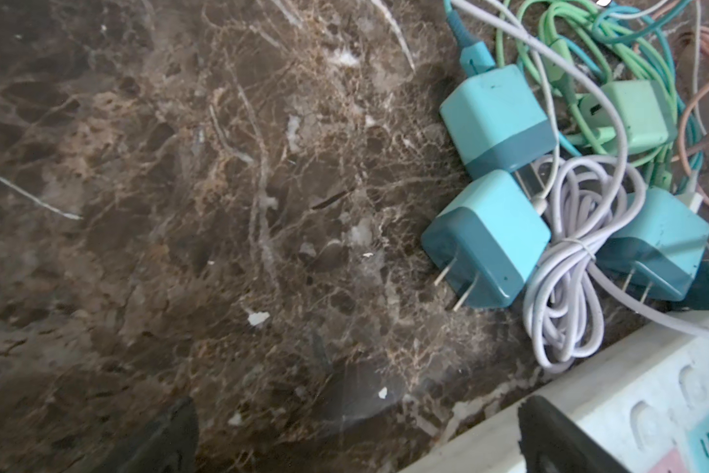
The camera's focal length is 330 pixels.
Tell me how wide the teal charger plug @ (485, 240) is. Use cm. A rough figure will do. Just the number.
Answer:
5
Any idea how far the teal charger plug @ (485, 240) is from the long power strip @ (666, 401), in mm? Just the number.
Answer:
116
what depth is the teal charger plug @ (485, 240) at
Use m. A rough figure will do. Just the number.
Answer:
0.13
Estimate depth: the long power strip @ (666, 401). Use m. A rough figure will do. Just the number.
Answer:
0.15
